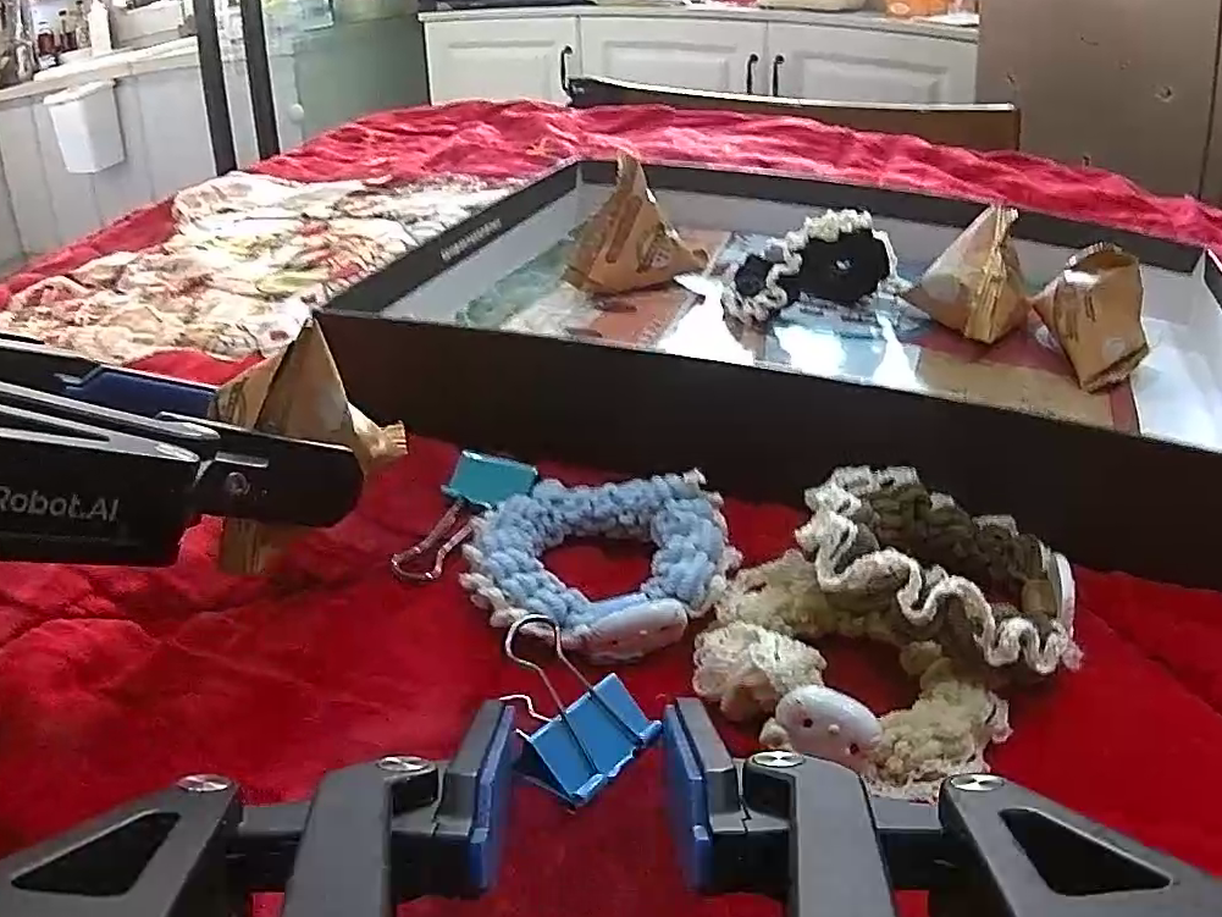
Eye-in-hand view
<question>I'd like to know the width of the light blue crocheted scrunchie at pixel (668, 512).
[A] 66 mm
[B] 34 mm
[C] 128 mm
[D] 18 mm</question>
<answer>A</answer>
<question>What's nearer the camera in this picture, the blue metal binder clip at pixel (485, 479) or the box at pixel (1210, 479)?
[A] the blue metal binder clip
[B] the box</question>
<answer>B</answer>
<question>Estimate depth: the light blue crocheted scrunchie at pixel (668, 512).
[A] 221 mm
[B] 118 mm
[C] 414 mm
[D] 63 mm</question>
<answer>A</answer>
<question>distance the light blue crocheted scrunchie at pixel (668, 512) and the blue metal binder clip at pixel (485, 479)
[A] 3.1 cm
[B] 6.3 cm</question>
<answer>B</answer>
